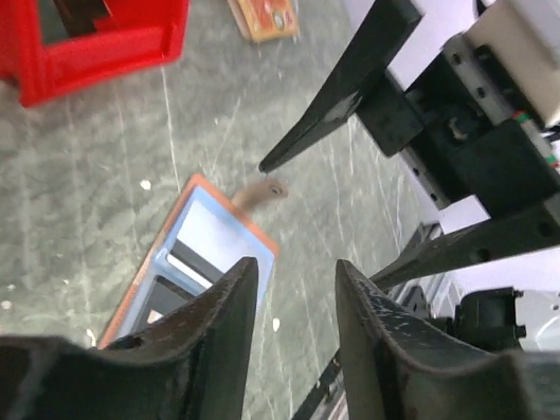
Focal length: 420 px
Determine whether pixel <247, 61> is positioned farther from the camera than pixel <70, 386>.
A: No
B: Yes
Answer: B
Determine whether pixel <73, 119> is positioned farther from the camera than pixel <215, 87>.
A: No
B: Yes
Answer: A
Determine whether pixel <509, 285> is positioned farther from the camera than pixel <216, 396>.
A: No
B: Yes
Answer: B
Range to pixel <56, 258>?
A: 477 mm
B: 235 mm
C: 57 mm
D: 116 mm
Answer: B
